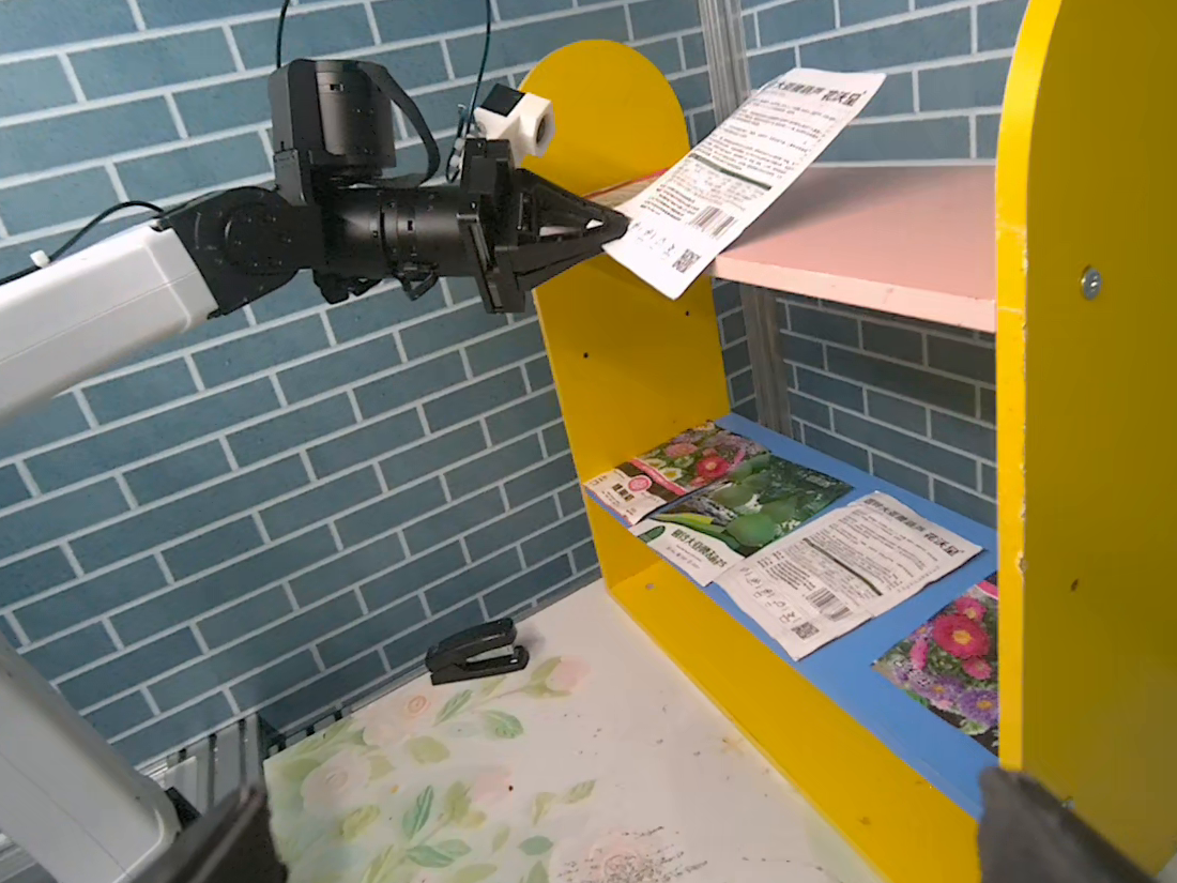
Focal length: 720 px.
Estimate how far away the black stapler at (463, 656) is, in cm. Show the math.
True size: about 9.5 cm
Endpoints: (427, 667), (514, 642)
Size in the image = sqrt((514 - 427)^2 + (667 - 642)^2) = 91 px
Depth = focal length * true size / size in the image = 720 * 9.5 / 91 = 75.2 cm
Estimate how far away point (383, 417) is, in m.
0.776
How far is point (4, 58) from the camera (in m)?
0.562
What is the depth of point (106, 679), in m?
0.711
